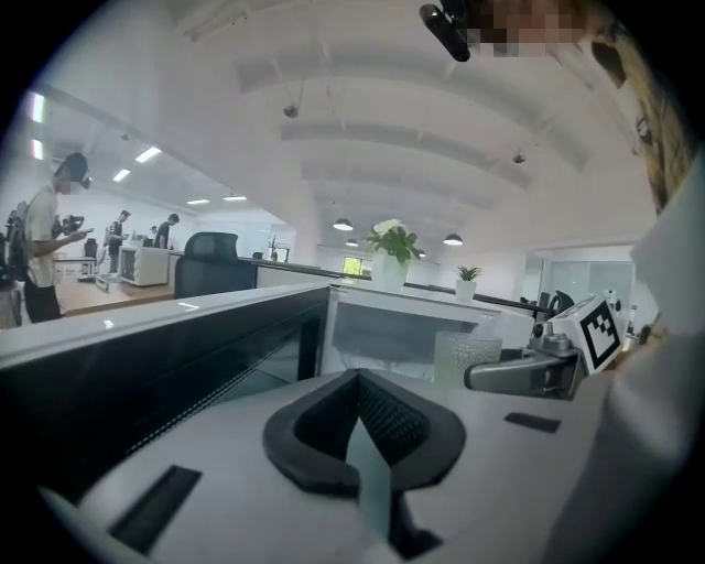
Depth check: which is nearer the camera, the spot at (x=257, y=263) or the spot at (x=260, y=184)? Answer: spot at (x=257, y=263)
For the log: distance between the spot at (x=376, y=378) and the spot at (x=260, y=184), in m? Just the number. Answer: 3.94
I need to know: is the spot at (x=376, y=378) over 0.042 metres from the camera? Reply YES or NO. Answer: YES.
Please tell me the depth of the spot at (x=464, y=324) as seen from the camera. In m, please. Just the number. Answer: 0.32
